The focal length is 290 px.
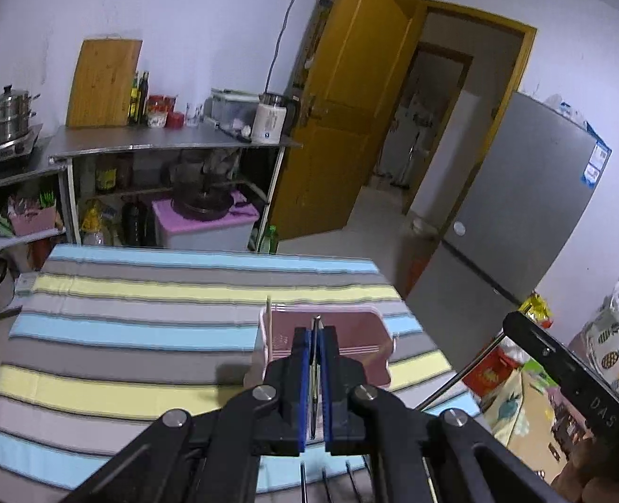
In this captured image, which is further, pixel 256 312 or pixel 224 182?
pixel 224 182

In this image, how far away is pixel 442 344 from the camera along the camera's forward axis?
129.3 centimetres

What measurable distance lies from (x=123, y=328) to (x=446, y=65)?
11.922 ft

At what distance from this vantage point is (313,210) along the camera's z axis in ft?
6.599

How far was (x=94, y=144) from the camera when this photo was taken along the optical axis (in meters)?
0.825

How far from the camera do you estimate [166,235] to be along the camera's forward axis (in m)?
1.230

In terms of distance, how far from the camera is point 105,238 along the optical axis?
1.191m

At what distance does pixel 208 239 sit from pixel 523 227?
4.718ft

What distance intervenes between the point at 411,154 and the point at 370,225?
1924mm

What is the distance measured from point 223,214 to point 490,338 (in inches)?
55.84

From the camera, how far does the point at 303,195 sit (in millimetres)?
1841

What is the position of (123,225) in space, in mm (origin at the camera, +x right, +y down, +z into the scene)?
(-1033, -152, 1368)

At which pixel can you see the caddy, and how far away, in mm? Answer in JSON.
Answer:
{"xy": [364, 328], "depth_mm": 347}

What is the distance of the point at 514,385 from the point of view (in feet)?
2.866

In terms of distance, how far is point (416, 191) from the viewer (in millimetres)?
3084

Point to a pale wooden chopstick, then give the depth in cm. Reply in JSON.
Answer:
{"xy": [269, 318], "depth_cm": 28.4}

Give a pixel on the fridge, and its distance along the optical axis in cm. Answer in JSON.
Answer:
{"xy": [529, 200], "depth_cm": 89.2}

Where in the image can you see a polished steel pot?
(9, 113)

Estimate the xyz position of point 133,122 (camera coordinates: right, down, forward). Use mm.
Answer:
(-860, -636, 1128)

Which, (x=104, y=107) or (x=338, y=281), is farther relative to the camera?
(x=104, y=107)

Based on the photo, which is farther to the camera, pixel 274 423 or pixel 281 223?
pixel 281 223

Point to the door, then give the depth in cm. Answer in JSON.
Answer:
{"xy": [355, 78], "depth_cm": 150.1}

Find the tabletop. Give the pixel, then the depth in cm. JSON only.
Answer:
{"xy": [129, 313], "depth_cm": 37.6}
